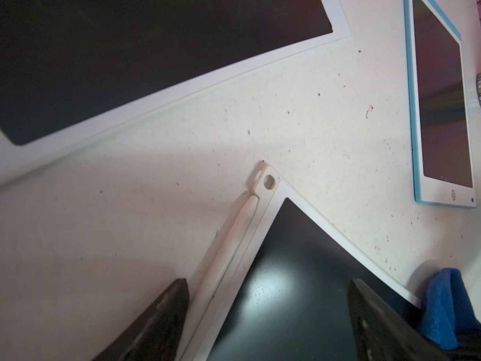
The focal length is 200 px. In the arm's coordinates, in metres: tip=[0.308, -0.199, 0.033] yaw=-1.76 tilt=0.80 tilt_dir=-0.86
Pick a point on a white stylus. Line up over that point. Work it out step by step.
White stylus: at (226, 244)
Spot straight below the gripper: (245, 278)
Gap right in the image ≈ -0.011 m
Gap up in the image ≈ 0.018 m
Image right, in the arm's axes = (cos(yaw), sin(yaw)) = (cos(-1.76), sin(-1.76)) = (-0.188, -0.982)
Image up, in the arm's axes = (-sin(yaw), cos(yaw)) = (0.982, -0.188)
Move = gap right · image right + gap up · image up = -0.011 · (-0.188, -0.982) + 0.018 · (0.982, -0.188) = (0.020, 0.007) m
Target = tip + move = (0.308, -0.199) + (0.020, 0.007) = (0.328, -0.192) m
Distance to move = √(0.020² + 0.007²) = 0.021 m
Lined up before the move (within 0.02 m)? 0.021 ≥ 0.02, so no
